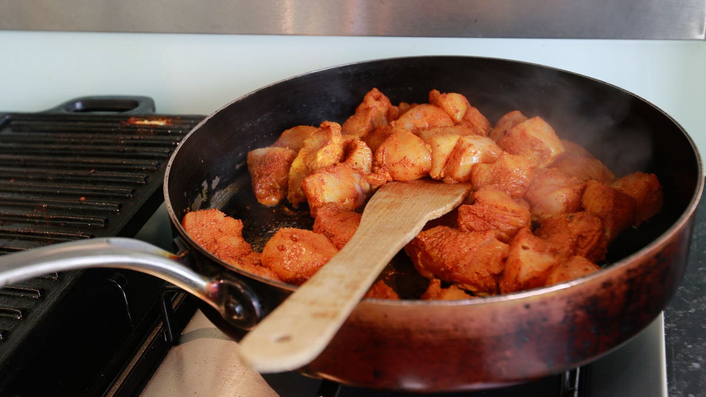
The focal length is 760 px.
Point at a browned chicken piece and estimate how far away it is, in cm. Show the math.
Pixel: (459, 257)
Edges: (406, 246), (504, 267)
Size in the image = sqrt((504 - 406)^2 + (267 - 246)^2) = 100 px
True size: about 5.4 cm
Distance = focal length * true size / size in the image = 760 * 5.4 / 100 = 41.0 cm
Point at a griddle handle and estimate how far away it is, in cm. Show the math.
Pixel: (106, 105)
Edges: (43, 112), (153, 104)
Size in the image = sqrt((153 - 43)^2 + (112 - 104)^2) = 110 px
True size: about 9.2 cm
Distance = focal length * true size / size in the image = 760 * 9.2 / 110 = 63.6 cm
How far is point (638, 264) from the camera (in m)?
0.34
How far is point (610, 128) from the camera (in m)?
0.49
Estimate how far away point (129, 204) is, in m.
0.50
